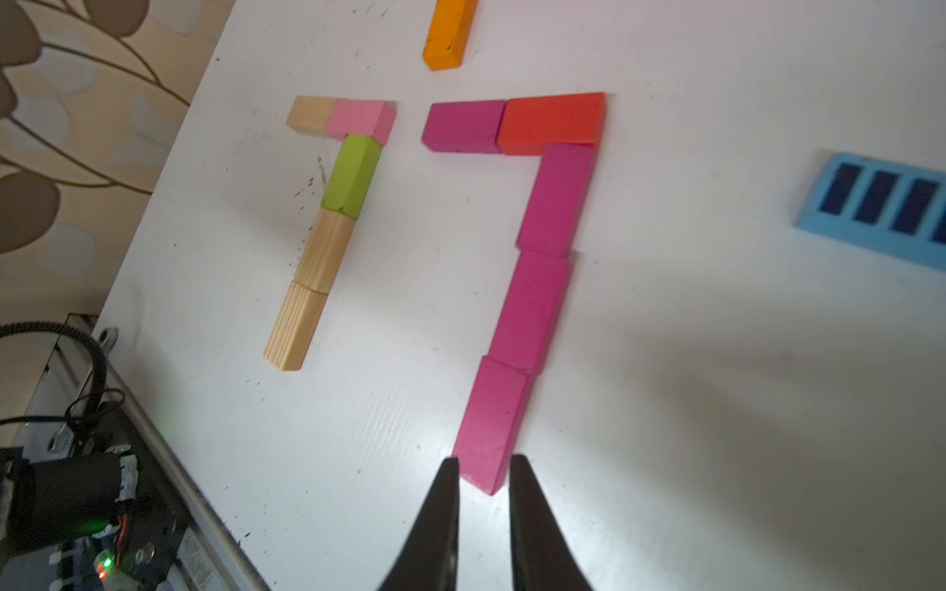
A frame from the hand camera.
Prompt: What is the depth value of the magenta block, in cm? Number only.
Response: 17.7

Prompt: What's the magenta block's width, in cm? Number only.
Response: 3.0

